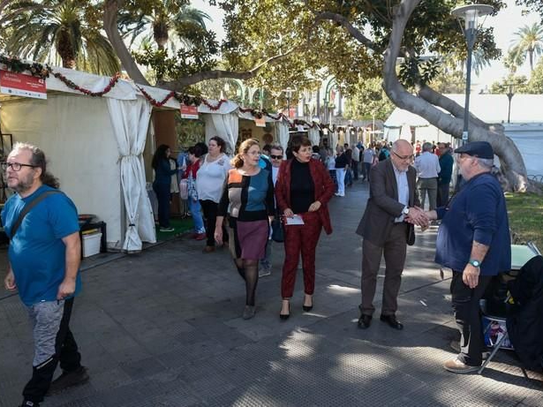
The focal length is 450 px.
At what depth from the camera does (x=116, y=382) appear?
3.38 metres

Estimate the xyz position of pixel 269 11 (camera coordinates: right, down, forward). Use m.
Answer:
(-0.06, -6.10, 14.37)

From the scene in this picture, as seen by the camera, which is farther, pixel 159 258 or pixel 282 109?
pixel 282 109

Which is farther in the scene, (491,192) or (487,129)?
(487,129)

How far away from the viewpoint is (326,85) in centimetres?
2308

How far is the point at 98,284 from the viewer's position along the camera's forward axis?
18.9 ft

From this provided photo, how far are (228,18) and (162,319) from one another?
38.6 feet

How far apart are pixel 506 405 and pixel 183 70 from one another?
1254 cm

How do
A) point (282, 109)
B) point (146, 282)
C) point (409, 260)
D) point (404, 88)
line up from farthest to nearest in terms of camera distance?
point (282, 109) > point (404, 88) > point (409, 260) > point (146, 282)

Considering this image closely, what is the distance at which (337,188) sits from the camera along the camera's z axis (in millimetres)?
15596

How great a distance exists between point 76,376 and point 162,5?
1177 cm

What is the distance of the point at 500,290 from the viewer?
3.77 meters

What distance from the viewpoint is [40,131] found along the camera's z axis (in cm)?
770

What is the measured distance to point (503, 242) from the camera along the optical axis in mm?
3331

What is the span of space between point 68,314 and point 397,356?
2.59 m

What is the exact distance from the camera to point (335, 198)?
1488cm

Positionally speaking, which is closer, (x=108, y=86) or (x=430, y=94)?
(x=108, y=86)

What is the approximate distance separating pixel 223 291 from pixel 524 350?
327 centimetres

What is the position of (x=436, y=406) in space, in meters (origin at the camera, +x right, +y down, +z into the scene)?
(1.12, 1.37, 3.06)

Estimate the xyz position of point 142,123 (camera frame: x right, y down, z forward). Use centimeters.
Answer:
(-213, -133, 743)

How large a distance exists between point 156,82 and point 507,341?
12.8 metres

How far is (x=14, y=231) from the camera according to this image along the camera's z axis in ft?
9.05

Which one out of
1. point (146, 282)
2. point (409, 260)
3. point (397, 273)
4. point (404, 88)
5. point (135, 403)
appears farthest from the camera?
point (404, 88)
